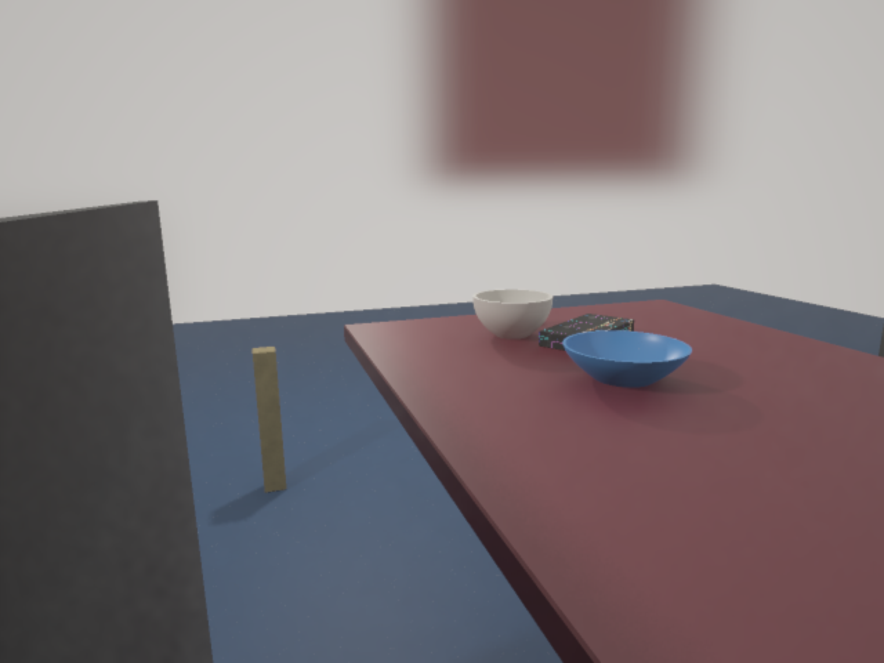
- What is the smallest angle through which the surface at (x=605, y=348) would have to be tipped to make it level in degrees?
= 46
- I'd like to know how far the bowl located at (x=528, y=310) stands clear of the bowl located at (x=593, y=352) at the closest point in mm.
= 113
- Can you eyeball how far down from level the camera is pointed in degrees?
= 14
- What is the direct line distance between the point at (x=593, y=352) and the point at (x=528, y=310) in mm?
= 138
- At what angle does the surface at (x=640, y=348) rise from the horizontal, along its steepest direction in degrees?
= 48
